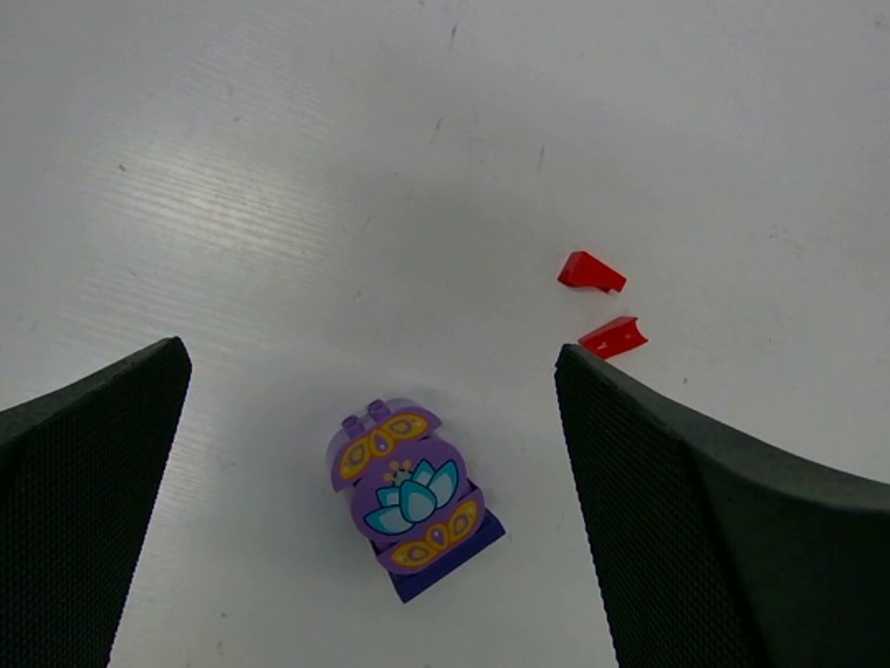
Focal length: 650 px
**After a vertical cut through the gripper's center, which piece, left or right, should I keep to hold on to the small red lego at (583, 271)?**
right

**If each half of the frame held a separate inventory, which half's inventory, left or right, would be missing the small red lego at (583, 271)?**
left

**A horizontal line sweeps down the photo from the top edge. Which of the purple lego at (424, 518) or the small red lego at (583, 271) does it touch first?**
the small red lego

**Measuring in pixels up from the bottom edge of the photo, is the purple lego at (424, 518) at a greater height than the small red lego at (583, 271)?**
no

